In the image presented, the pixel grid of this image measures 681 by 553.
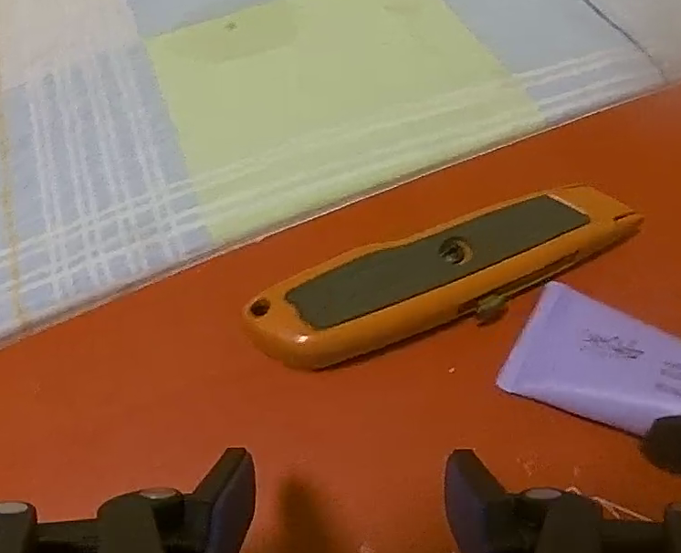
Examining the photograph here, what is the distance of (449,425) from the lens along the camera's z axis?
0.683 feet

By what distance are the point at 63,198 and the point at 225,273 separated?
0.080 meters

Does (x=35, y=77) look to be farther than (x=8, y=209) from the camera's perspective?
Yes

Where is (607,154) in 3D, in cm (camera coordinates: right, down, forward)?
(11.2, -5.2, 26.8)

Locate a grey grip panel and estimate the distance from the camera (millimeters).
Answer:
[439, 275], 218 millimeters

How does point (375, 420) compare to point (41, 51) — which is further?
point (41, 51)

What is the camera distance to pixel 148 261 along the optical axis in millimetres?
243

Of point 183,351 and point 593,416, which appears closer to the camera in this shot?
point 593,416

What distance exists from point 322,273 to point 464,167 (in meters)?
0.081

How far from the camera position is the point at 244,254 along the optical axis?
0.800ft

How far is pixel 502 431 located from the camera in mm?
207

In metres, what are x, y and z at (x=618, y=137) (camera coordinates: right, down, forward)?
(0.120, -0.061, 0.274)

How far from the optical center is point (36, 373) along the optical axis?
220 mm

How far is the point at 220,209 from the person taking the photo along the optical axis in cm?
25.5

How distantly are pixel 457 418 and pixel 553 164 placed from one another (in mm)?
117

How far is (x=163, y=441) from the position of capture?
0.680 ft

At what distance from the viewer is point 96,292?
9.31 inches

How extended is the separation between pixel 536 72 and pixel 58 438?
0.820 ft
